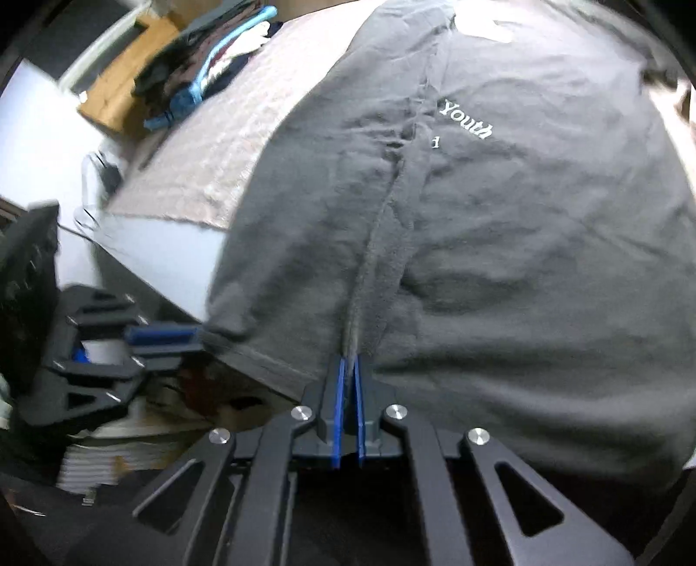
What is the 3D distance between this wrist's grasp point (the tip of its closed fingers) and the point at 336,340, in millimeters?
14

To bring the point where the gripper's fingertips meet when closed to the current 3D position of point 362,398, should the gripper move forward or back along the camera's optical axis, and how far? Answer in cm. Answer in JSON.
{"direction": "back", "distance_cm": 4.4}

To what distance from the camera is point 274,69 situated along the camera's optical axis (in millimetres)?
259

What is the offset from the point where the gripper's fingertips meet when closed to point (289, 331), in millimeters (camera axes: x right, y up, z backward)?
(-34, 15, -14)

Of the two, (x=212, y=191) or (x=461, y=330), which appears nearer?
(x=461, y=330)

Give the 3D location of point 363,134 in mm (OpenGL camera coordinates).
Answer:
(10, 104, -157)

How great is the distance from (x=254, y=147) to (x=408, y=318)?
0.20 metres

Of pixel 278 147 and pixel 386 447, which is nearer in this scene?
pixel 386 447

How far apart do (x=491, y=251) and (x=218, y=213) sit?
203mm

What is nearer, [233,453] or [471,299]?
[233,453]

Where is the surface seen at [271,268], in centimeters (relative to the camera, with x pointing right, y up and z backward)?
(-4.6, 1.3, -15.4)

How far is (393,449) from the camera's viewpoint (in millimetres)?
65

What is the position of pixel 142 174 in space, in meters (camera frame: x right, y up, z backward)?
(-0.399, 0.224, -0.365)

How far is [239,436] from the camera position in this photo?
2.59 inches

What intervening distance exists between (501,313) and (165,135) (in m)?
0.60

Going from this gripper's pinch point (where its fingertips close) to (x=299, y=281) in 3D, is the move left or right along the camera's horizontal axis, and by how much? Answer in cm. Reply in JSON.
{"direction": "left", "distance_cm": 2.9}

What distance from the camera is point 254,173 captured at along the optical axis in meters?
0.19

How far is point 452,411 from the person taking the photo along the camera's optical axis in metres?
0.10

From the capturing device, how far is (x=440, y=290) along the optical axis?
116 millimetres

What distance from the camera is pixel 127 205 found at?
35.7cm

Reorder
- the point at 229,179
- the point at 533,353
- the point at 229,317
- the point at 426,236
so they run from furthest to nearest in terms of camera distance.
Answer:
1. the point at 229,179
2. the point at 229,317
3. the point at 426,236
4. the point at 533,353

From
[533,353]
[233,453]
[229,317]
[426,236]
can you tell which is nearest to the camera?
[233,453]

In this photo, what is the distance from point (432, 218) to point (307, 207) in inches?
2.92

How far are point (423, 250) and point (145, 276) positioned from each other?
0.29m

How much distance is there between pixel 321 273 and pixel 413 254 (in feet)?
0.16

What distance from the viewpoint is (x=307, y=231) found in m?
0.15

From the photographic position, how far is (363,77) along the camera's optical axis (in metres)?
0.17
